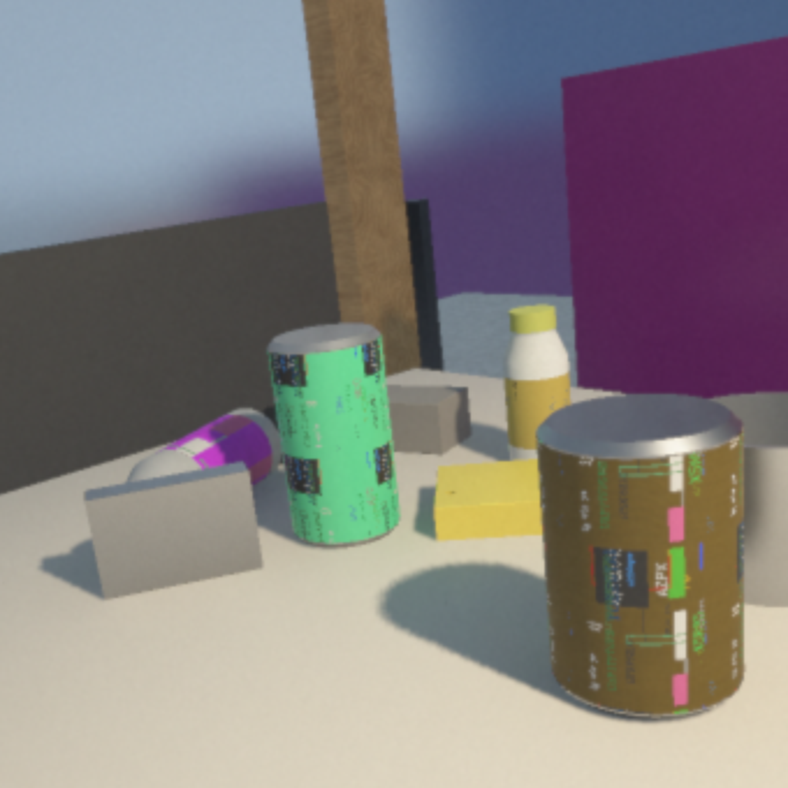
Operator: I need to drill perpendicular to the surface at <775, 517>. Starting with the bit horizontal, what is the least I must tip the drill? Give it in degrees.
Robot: 6
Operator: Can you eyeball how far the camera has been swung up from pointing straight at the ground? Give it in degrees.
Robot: 76
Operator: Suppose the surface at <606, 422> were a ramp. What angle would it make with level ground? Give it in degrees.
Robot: 0
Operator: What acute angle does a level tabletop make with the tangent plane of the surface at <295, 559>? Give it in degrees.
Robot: 0
